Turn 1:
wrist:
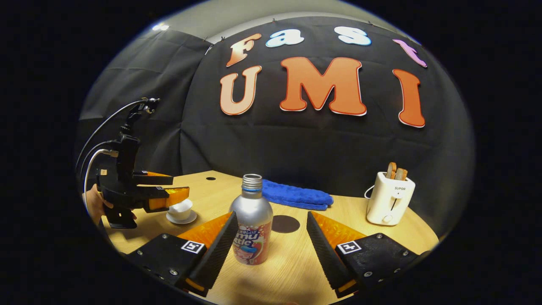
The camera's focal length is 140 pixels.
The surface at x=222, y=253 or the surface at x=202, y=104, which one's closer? Looks like the surface at x=222, y=253.
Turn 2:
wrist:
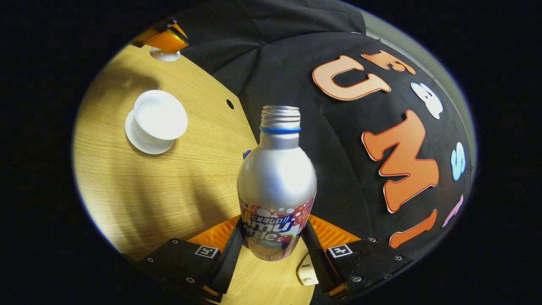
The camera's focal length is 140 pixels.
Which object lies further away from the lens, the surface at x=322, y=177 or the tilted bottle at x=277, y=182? I'd go with the surface at x=322, y=177.
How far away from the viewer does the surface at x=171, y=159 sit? Somewhere near 0.204m.
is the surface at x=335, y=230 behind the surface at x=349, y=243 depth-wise Yep
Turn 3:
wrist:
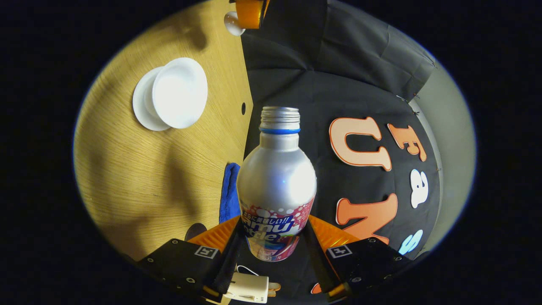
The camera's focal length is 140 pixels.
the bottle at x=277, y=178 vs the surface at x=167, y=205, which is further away That's the surface at x=167, y=205.
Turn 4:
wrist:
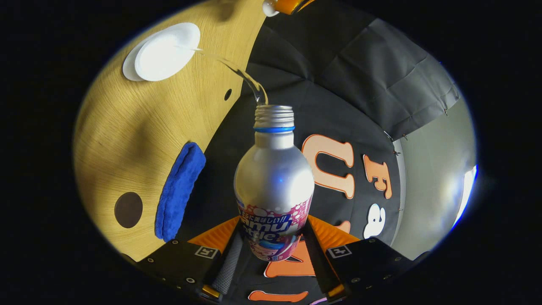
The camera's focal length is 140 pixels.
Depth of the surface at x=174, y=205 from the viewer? It's 0.308m away.
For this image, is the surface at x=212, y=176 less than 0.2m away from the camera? Nope
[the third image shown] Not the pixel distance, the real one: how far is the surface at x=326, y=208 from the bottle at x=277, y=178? They're about 0.449m apart.
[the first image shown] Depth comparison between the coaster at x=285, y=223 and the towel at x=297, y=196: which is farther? It would be the towel.
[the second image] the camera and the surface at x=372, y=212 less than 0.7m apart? Yep
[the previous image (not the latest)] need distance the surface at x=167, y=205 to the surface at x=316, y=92 0.801m
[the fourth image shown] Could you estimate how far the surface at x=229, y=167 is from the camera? It's roughly 0.466m from the lens.
